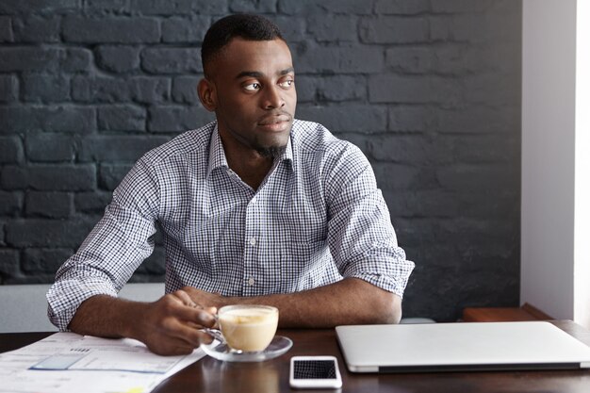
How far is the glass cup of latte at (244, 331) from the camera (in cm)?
105.4
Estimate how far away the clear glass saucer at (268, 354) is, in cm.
105.7
